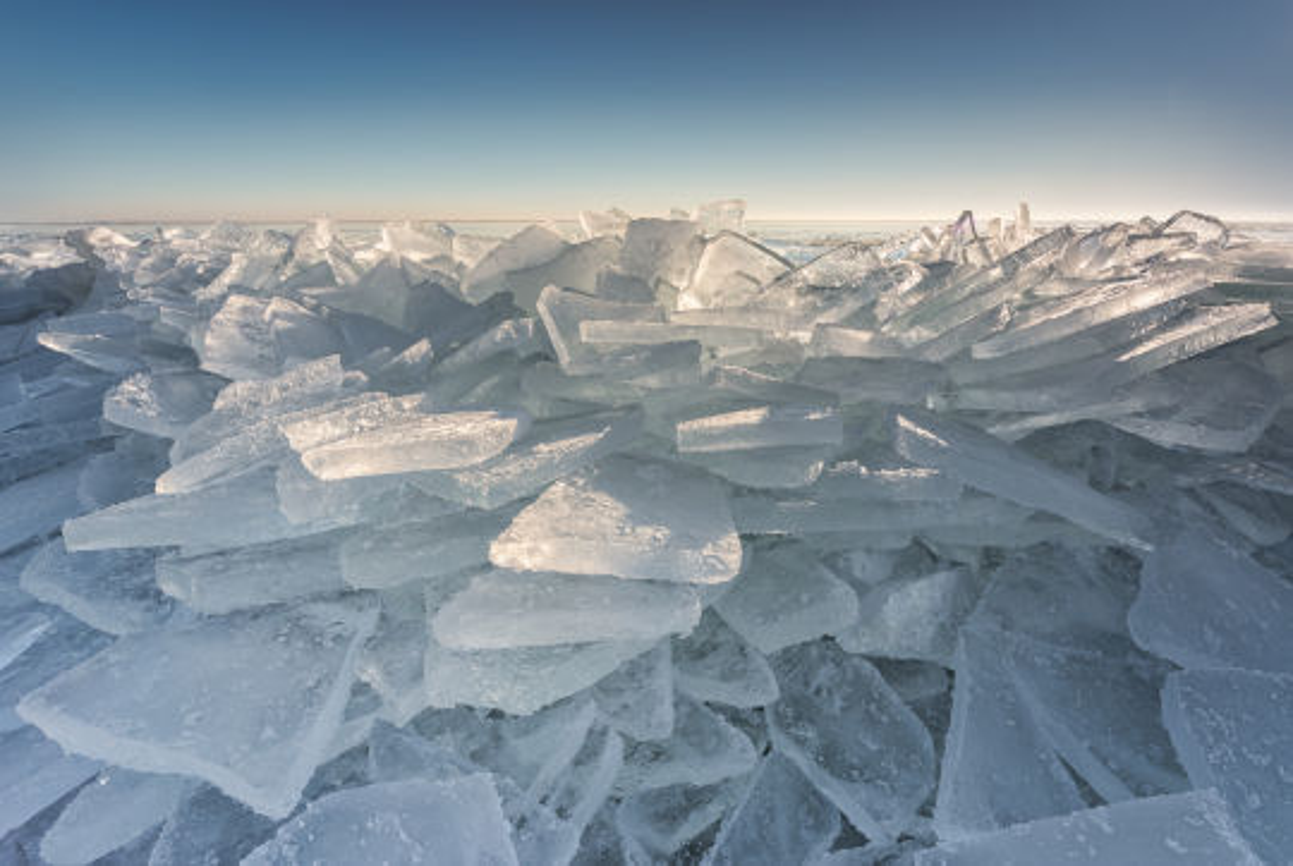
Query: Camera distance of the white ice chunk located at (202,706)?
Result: about 1.305 metres
